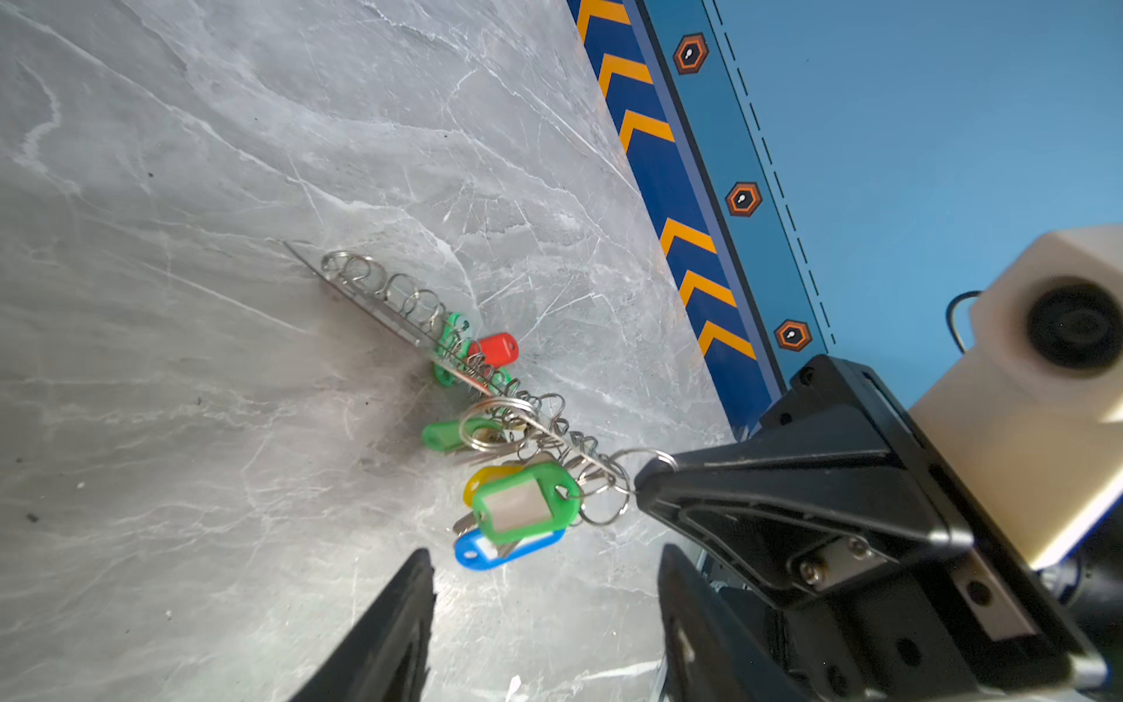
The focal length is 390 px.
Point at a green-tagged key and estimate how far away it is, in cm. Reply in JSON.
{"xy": [520, 508], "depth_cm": 14.5}
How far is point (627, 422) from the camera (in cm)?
39.2
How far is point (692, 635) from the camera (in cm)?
7.8
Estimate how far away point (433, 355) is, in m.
0.234
